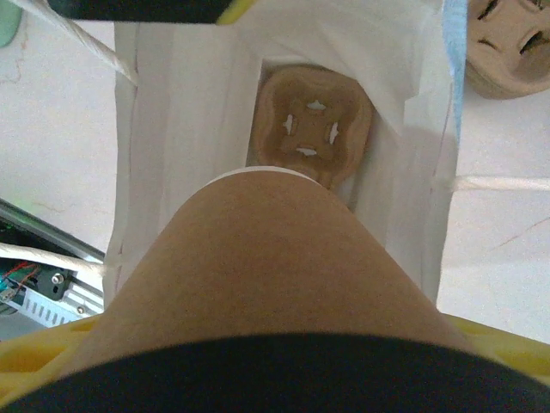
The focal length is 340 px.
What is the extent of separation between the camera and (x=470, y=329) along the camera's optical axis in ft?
0.265

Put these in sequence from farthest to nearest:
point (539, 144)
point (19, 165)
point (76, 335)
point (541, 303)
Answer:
point (19, 165) → point (541, 303) → point (539, 144) → point (76, 335)

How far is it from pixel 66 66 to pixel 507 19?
1.493 feet

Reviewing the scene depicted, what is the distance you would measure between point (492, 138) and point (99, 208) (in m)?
0.450

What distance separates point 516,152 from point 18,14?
56.5cm

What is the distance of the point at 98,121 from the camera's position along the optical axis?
40.0 centimetres

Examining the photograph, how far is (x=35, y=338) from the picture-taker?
73mm

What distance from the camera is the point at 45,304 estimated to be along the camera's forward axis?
456mm

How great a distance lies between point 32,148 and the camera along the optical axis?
42.0cm

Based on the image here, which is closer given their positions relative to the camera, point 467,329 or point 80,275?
point 467,329

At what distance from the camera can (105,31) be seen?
381mm

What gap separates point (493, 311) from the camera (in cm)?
36.2

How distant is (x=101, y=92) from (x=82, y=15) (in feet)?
1.200

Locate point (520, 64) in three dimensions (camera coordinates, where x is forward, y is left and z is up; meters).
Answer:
(0.282, -0.208, 0.120)

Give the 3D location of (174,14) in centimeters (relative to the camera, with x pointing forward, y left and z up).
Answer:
(8.2, 2.4, 4.7)

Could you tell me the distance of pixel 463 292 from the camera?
1.195 ft

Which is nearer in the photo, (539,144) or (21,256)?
(539,144)
